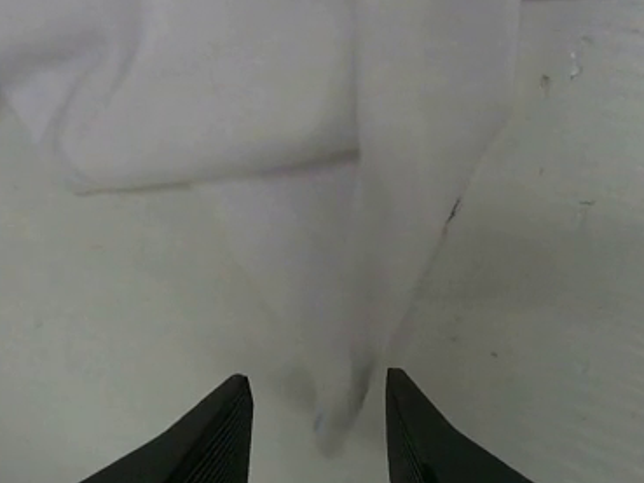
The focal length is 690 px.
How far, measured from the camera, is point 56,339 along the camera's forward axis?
0.708 feet

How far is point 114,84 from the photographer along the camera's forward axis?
0.646 feet

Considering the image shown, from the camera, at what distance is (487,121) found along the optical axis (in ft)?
0.502

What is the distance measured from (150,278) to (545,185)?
4.38 inches

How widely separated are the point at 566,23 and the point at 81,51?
0.132 metres

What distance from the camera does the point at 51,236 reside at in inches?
8.36

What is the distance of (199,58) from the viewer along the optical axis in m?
0.184

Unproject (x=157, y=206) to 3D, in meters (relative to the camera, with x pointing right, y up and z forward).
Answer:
(-0.046, 0.009, 0.194)

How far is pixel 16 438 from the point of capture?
0.228 m

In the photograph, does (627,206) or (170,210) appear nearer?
(627,206)

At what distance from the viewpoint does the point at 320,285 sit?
17.5 centimetres

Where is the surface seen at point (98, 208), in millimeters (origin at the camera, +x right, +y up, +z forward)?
(-65, 9, 204)

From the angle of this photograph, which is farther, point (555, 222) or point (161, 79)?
point (161, 79)

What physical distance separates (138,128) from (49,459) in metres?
0.113

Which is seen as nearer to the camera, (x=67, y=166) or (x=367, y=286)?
(x=367, y=286)

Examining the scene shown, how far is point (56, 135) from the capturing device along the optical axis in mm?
208

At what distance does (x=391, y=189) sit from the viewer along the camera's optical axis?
6.38 inches

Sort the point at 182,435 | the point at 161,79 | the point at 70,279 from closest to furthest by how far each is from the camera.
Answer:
the point at 182,435 < the point at 161,79 < the point at 70,279

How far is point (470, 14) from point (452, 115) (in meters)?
0.021

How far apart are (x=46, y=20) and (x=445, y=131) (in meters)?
0.125

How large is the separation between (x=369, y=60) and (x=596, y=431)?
9.7 cm

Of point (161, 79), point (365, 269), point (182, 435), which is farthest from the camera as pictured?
point (161, 79)

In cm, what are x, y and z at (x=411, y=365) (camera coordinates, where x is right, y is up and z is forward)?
(2.2, -3.0, 16.6)
